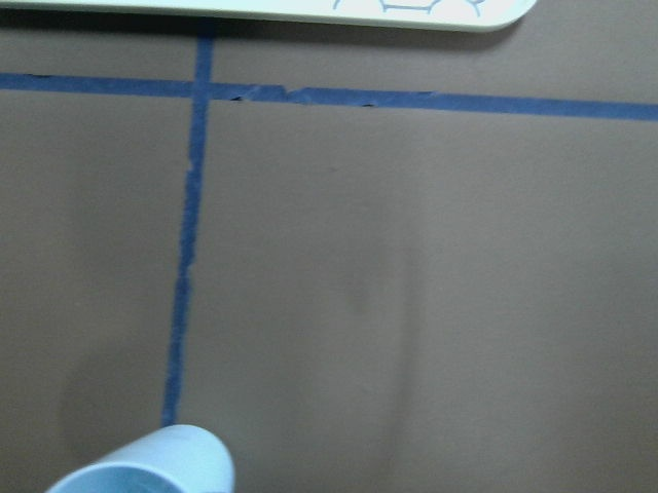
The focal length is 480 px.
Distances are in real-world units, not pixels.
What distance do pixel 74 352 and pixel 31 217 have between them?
0.082 m

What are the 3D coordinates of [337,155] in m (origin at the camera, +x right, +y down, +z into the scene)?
(0.004, -0.051, 0.273)

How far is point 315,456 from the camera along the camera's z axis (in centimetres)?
26.3

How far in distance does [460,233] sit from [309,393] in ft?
0.406

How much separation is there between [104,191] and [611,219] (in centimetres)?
29.0

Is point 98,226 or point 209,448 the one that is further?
point 98,226

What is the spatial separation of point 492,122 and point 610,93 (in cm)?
7.1

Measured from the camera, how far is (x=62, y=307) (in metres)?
0.269

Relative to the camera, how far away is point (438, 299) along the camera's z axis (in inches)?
10.55

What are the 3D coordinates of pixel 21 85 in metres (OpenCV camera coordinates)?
(-0.181, -0.093, 0.277)

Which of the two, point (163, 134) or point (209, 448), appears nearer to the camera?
point (209, 448)

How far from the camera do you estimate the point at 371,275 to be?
0.269 m

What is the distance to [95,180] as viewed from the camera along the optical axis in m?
0.273

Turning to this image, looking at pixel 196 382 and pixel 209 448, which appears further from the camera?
pixel 196 382

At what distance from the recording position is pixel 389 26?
276 millimetres

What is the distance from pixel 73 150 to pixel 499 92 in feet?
0.814

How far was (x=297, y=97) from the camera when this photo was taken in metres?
0.275

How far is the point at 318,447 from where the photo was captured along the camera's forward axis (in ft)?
0.865

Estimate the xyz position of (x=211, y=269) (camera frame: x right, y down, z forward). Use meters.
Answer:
(-0.068, 0.014, 0.270)

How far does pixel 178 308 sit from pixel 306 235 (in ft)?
0.274

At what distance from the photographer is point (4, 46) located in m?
0.278
